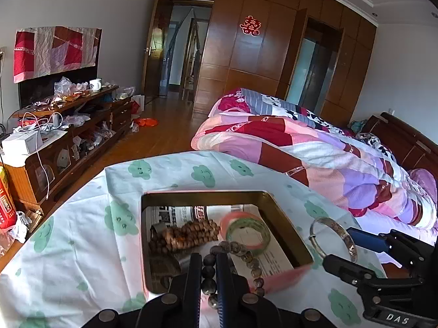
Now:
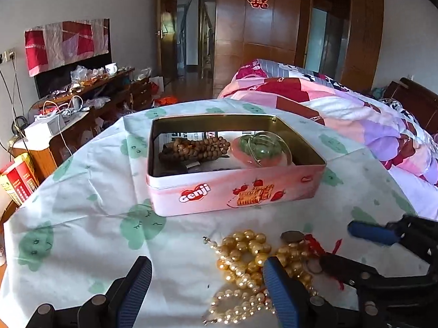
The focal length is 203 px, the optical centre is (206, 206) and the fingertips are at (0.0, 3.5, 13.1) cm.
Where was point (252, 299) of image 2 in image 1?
out of view
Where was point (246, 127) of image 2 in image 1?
[236, 201]
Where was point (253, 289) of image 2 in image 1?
out of view
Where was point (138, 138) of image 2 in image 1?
[122, 205]
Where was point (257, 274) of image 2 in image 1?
out of view
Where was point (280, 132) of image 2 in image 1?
[269, 207]
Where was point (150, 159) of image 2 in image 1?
[143, 258]
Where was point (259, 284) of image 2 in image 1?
out of view
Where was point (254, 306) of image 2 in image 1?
out of view
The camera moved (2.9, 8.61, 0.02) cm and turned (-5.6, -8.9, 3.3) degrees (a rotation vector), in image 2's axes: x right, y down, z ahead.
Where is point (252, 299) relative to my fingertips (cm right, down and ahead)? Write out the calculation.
Match in image 1: out of view, so can't triangulate
Depth by eye ~ 13.5 cm
Right of the camera ~ 3.3 cm
Down from the camera ~ 6.8 cm
From the fingertips = (right, down, depth) - fingertips = (3.3, 6.8, 13.5) - (0.0, 3.5, 13.1) = (3.3, 3.3, 0.4) cm
Would closing now pinch that exact spot? no
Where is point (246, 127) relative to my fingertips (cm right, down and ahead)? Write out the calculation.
Match in image 1: (236, 201)
Lens distortion: too large to triangulate
Depth by eye ~ 30.6 cm
Right of the camera ~ 6.5 cm
Down from the camera ~ -12.9 cm
From the fingertips = (right, down, depth) - fingertips = (6.5, -12.9, 30.6) - (0.0, 3.5, 13.1) = (6.5, -16.4, 17.5) cm
Would closing now pinch that exact spot? no
